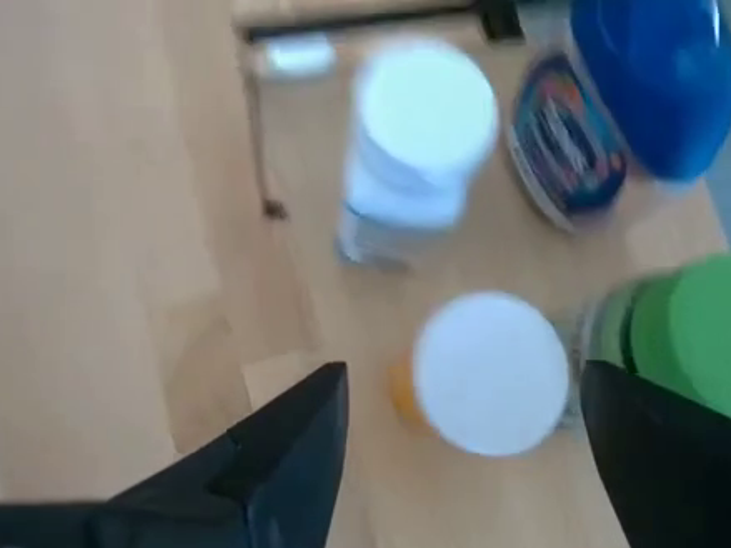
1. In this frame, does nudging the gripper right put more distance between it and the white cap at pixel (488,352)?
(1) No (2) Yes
(1) No
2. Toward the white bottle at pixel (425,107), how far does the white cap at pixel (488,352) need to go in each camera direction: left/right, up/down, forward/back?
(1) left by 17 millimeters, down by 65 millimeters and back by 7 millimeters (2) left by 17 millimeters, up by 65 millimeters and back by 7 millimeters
(2) left by 17 millimeters, up by 65 millimeters and back by 7 millimeters
